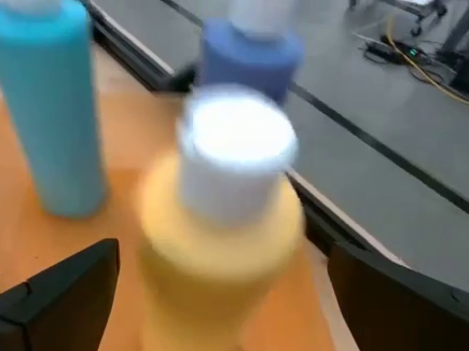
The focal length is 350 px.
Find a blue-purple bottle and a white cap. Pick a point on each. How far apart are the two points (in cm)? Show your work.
Blue-purple bottle: at (251, 42), depth ≈ 16.2 cm
White cap: at (261, 17), depth ≈ 15.3 cm
Gap across the image ≈ 0.8 cm
Depth gap = 16.2 - 15.3 = 0.9 cm
Distance = √(gap across the image² + depth gap²) = √(0.8² + 0.9²) = 1.2 cm
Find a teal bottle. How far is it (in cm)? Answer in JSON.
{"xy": [36, 38], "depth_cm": 15.3}
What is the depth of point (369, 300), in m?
0.085
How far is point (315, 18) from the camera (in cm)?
259.4
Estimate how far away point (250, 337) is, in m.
0.216
